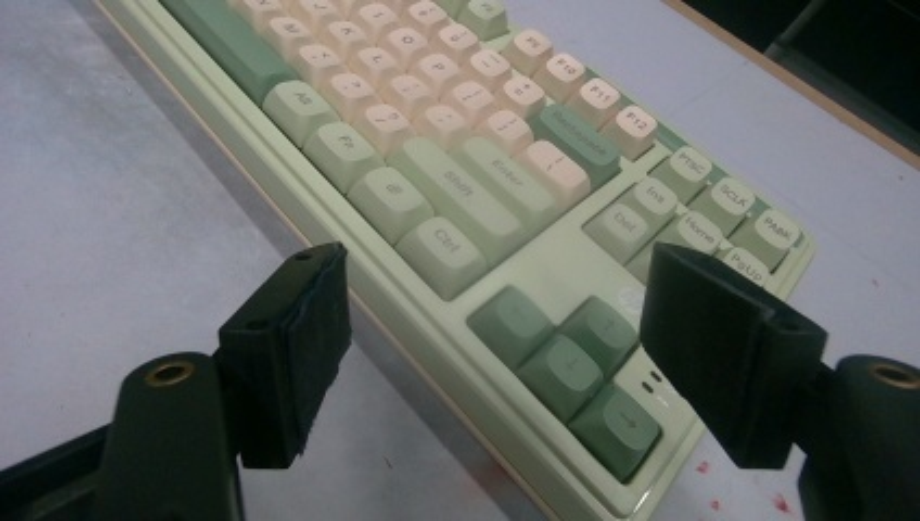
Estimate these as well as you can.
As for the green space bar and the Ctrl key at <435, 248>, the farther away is the green space bar.
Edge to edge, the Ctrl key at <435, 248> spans 2.2 cm.
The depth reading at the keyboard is 16.3 cm.
